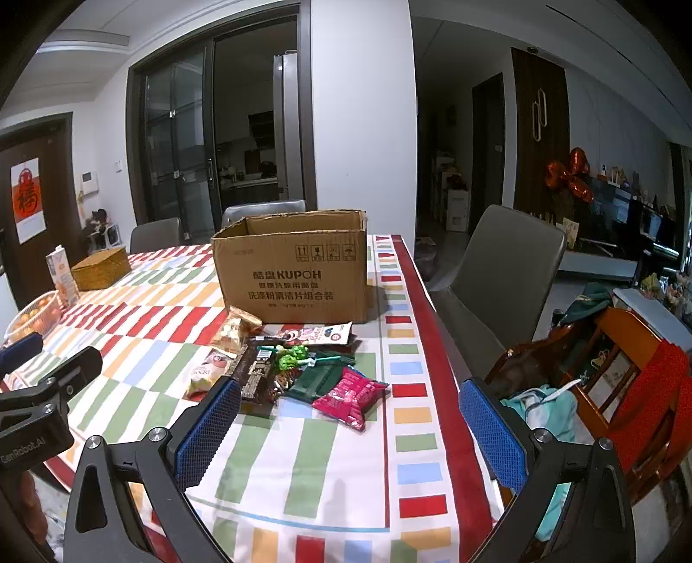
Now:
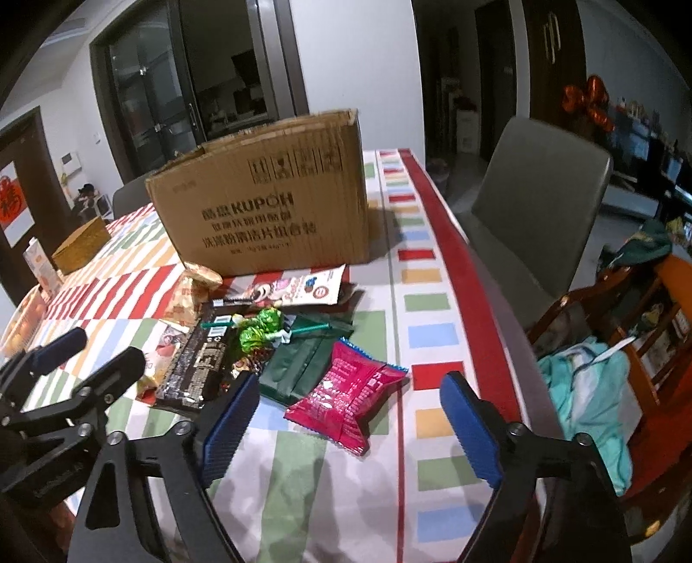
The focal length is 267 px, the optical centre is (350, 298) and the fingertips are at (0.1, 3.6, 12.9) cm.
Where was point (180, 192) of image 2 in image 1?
[239, 254]
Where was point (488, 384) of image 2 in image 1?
[441, 397]
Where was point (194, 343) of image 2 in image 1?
[246, 360]
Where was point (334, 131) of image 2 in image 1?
[353, 234]
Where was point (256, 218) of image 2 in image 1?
[293, 284]
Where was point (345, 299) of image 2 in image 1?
[350, 344]
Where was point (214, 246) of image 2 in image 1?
[256, 299]
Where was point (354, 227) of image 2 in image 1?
[358, 298]
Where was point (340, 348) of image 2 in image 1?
[347, 370]
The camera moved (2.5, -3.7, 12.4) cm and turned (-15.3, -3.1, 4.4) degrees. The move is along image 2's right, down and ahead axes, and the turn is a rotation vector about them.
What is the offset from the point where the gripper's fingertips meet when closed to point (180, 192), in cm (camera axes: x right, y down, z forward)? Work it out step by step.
Match in image 1: (239, 254)
Lens distortion: too large to triangulate
Depth by eye ≈ 21.6 cm
Right of the camera ≈ -17.3 cm
Down from the camera ≈ -10.8 cm
Offset = (right, down, depth) − fingertips = (-17.3, -10.8, 21.6) − (0.1, 3.6, 12.9) = (-17.4, -14.4, 8.7) cm
Between the fingers? no
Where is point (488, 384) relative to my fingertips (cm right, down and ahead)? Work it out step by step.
Match in image 1: (441, 397)
Lens distortion: large, but it has little effect on this depth
With the camera's turn undone = (441, 397) rotated by (15.3, 3.1, -4.4) degrees = (456, 315)
Shift in y = 315 − 384 = -69 px
Pixels from centre = 315 − 298 = 17 px
Depth = (focal length × move down − pixels from centre × move ahead) ÷ shift = (267 × (-3.7) − 17 × 12.4) ÷ (-69) = (-987.9 − 210.8) ÷ (-69) = -1198.7 ÷ (-69) = 17.4 cm
Right of the camera ≈ 10.5 cm
Down from the camera ≈ 6.5 cm
Offset = (right, down, depth) − fingertips = (10.5, 6.5, 17.4) − (0.1, 3.6, 12.9) = (10.4, 2.9, 4.5) cm
Between the fingers? no
